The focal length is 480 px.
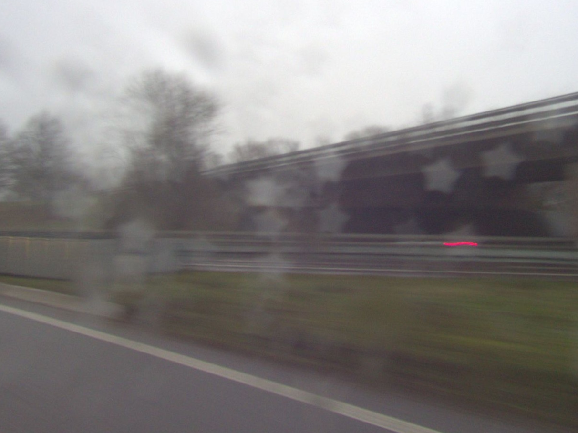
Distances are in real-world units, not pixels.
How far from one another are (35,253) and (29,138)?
51488 millimetres

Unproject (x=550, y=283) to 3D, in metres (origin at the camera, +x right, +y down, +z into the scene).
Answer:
(4.49, 1.11, 8.11)

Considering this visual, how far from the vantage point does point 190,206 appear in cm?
4612

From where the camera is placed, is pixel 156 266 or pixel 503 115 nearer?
pixel 156 266

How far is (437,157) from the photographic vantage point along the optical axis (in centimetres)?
3059

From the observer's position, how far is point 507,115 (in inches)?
968

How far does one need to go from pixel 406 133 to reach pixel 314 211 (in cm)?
1524

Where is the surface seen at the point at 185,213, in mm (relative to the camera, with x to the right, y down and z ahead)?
(-9758, -313, 45087)

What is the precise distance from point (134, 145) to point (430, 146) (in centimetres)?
2654

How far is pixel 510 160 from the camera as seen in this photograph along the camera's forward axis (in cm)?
3220

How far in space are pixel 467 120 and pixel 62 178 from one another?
45.4 meters

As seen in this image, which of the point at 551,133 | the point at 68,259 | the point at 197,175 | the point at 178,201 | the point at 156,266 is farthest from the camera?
the point at 197,175

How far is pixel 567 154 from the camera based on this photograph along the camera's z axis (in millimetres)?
28897

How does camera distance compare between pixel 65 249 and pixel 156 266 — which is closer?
pixel 65 249

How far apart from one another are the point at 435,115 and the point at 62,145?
147ft

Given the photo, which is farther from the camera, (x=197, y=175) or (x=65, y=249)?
(x=197, y=175)

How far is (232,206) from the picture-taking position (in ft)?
151

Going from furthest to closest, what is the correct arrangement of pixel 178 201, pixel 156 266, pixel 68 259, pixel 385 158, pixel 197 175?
1. pixel 197 175
2. pixel 178 201
3. pixel 385 158
4. pixel 156 266
5. pixel 68 259

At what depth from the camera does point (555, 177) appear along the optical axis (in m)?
47.8

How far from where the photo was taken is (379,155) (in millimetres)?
34767

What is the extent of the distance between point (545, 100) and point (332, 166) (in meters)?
18.8

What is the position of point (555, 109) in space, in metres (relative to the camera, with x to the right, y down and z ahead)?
(12.72, -4.98, 22.32)

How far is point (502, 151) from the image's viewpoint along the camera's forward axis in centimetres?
2665
